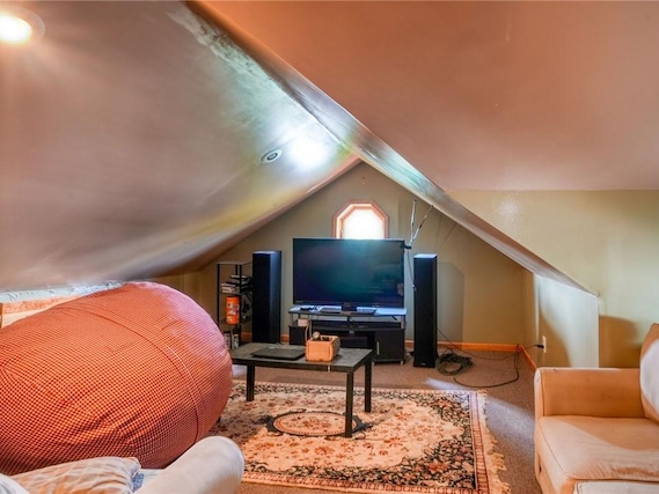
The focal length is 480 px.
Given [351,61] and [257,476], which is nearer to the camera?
[351,61]

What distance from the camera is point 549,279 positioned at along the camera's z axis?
394 centimetres

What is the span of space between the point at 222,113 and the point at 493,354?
405cm

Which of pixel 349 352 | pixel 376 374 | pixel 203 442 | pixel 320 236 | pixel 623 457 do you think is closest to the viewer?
pixel 203 442

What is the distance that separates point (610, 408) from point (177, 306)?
84.4 inches

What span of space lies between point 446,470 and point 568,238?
1357mm

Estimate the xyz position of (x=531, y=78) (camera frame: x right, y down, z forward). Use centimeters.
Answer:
(63, -53, 152)

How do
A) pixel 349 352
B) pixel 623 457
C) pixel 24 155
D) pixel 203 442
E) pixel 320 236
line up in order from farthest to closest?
1. pixel 320 236
2. pixel 349 352
3. pixel 24 155
4. pixel 623 457
5. pixel 203 442

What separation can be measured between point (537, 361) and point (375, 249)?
1840 mm

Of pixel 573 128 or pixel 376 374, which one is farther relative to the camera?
pixel 376 374

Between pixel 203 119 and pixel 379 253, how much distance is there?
9.20 ft

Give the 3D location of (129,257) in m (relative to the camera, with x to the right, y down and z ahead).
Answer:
(-1.66, 0.09, 3.96)

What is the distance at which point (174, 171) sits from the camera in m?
2.93

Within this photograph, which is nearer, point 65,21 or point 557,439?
point 65,21

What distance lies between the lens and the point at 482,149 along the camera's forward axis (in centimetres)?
212

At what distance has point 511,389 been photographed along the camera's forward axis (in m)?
4.02

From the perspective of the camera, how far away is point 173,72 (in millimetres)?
2122

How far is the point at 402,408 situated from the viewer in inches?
137

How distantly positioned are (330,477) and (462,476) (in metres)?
0.67

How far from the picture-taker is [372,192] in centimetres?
579

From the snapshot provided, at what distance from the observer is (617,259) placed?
2501mm

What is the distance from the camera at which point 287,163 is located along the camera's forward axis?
4046mm

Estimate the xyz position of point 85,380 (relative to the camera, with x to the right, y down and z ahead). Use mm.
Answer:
(-959, 522, 1868)
